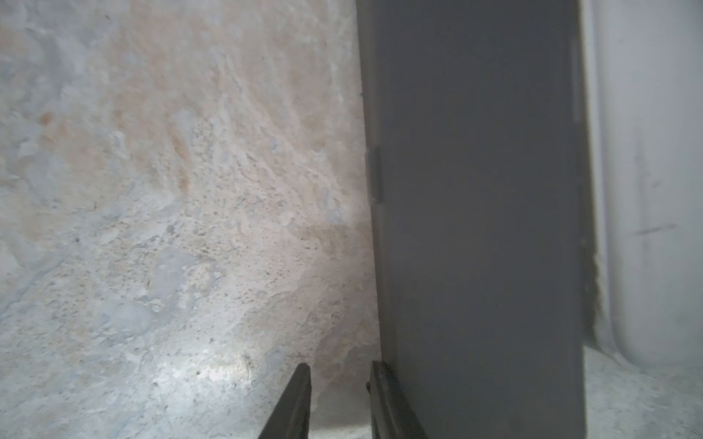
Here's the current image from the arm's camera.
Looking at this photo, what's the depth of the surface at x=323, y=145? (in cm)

around 10.4 cm

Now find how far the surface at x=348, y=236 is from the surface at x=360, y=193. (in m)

around 0.018 m

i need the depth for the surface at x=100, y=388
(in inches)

around 3.9 in

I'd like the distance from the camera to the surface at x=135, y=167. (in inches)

around 3.9 in

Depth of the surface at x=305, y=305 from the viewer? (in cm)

around 10.5 cm

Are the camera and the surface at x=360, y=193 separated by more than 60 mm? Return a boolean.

true

